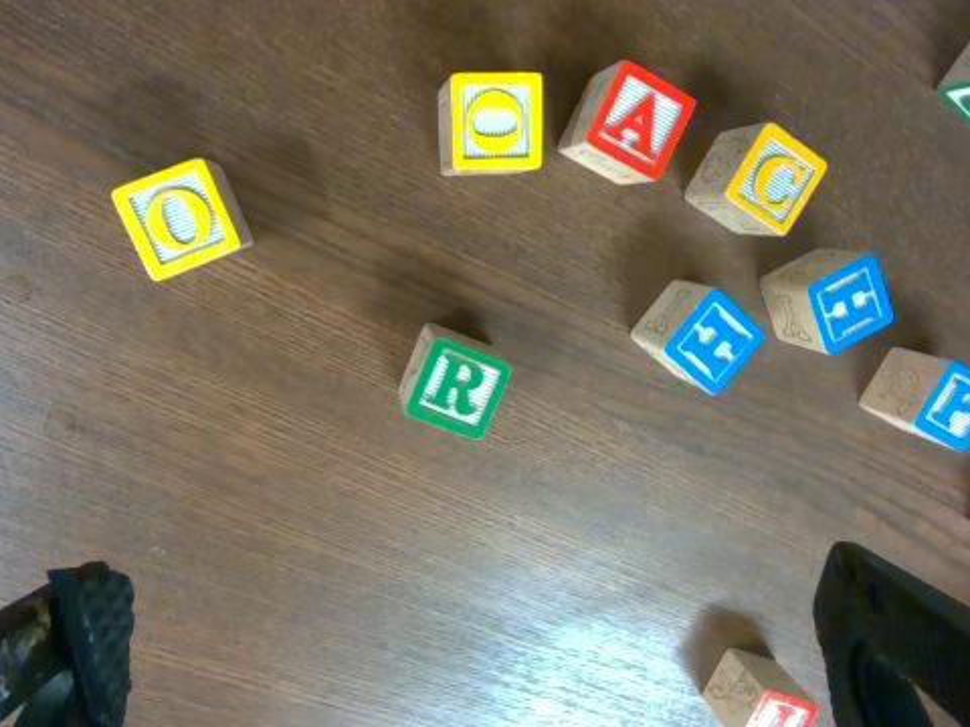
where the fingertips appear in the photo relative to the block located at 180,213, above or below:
below
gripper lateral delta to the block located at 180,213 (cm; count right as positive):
-8
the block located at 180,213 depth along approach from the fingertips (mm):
133
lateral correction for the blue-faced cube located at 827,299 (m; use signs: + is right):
+0.14
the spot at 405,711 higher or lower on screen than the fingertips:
lower
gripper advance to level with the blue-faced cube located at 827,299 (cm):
16
